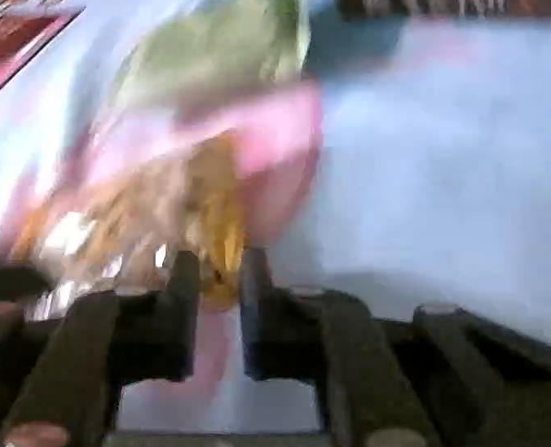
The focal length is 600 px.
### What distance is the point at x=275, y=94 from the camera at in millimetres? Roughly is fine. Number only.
228

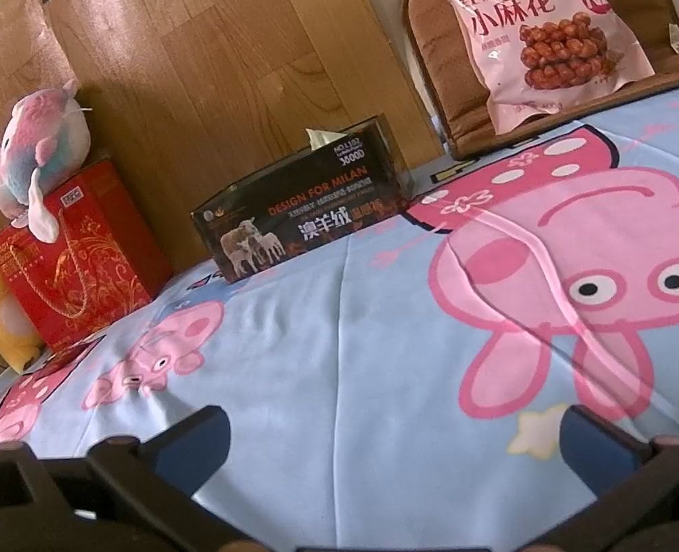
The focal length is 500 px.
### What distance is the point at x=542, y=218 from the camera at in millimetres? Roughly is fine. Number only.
299

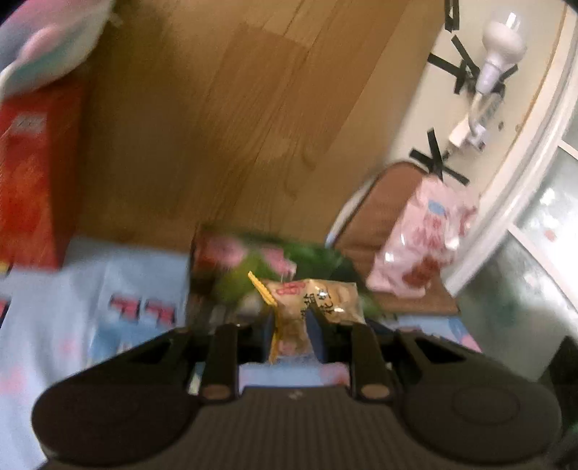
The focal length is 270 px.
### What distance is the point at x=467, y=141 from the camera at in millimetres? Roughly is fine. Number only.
371

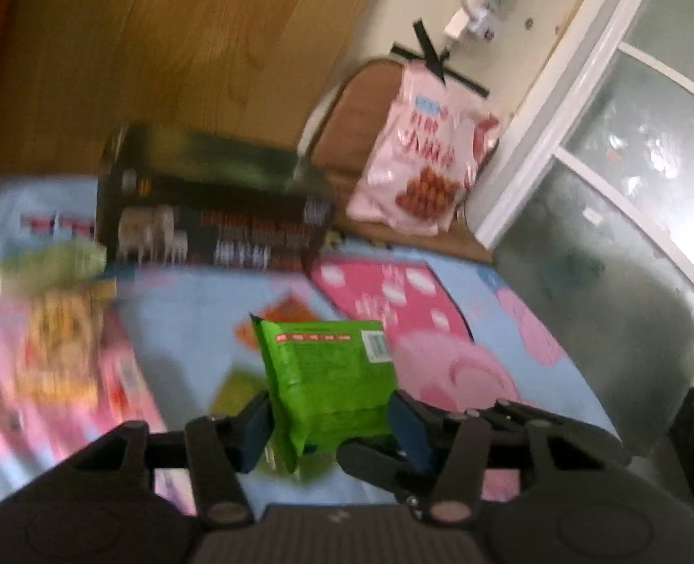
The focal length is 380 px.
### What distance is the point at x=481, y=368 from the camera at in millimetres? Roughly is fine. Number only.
360

